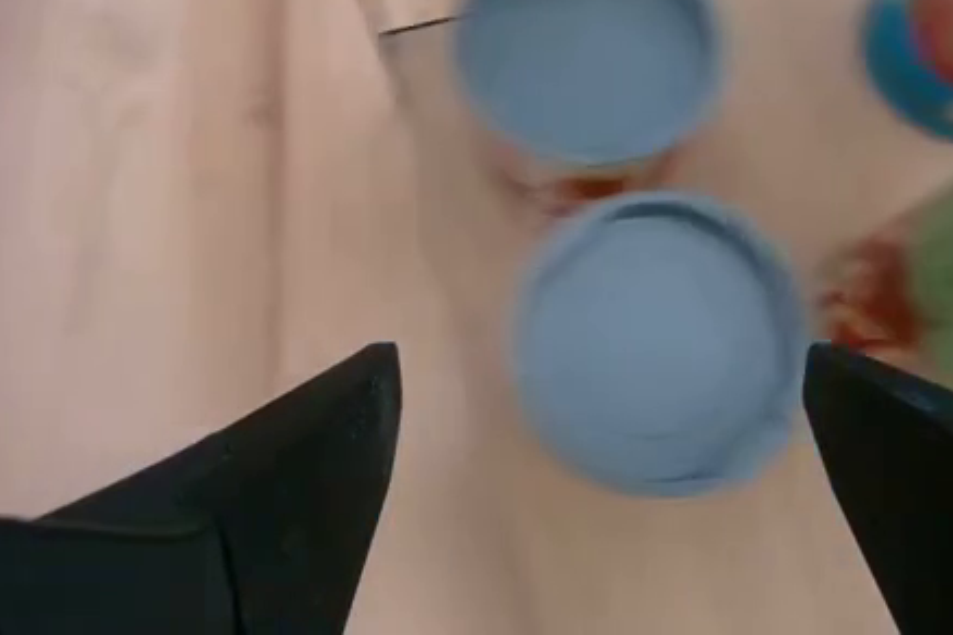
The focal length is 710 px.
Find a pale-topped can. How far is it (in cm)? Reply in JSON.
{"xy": [662, 342], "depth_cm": 15.1}
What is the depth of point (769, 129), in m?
0.227
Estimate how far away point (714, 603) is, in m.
0.189
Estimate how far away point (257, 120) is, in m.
0.269
